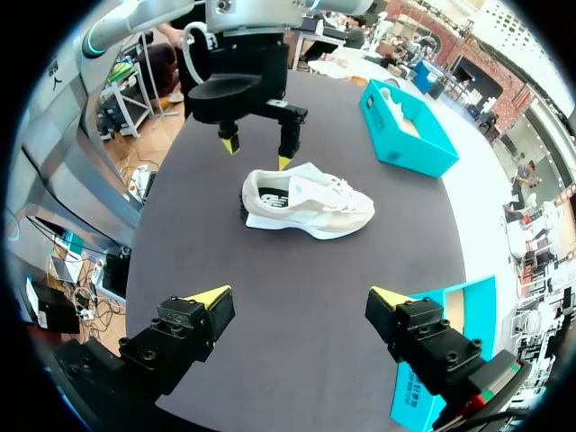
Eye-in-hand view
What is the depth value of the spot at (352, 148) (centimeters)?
54.6
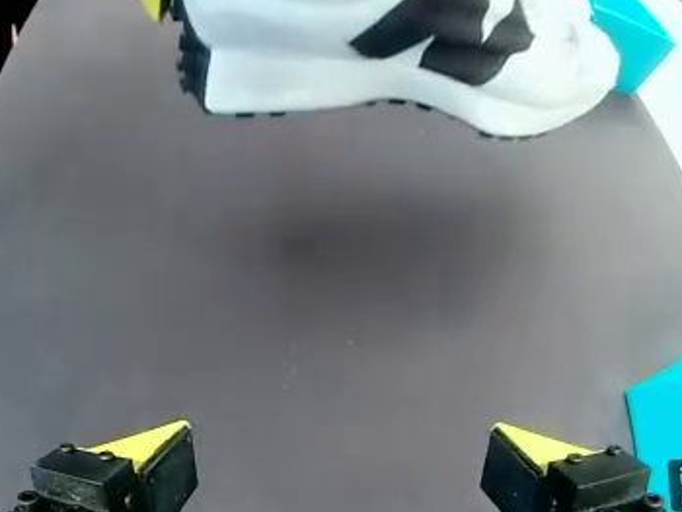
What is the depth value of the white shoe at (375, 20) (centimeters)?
15.7
